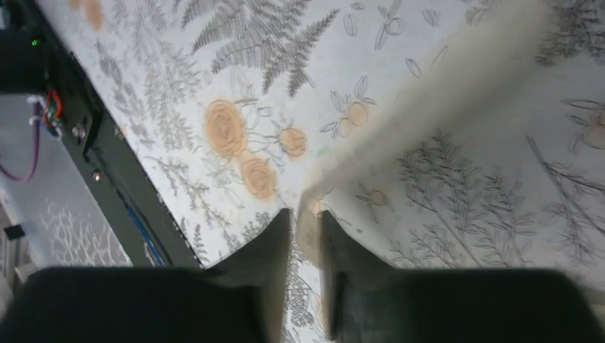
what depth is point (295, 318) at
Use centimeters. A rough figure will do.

22 cm

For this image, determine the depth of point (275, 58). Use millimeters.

171 mm

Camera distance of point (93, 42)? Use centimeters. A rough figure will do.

27 cm

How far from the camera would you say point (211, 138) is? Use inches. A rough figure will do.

9 in

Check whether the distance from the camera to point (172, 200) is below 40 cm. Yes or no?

yes

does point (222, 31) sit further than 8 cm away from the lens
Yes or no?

yes

